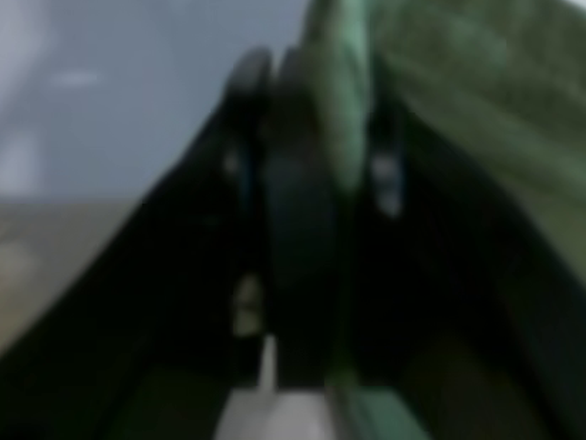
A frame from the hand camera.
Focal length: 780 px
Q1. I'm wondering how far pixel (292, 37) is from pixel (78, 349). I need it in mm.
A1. The distance is about 151mm.

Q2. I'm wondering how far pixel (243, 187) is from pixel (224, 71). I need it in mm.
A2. The distance is about 124mm.

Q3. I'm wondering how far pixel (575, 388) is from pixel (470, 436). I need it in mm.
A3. The distance is about 18mm.

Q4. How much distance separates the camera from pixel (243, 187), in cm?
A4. That's 9.3cm.

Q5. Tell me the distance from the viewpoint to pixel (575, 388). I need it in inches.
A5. That's 2.5in.

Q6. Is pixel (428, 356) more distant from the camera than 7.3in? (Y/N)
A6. N.

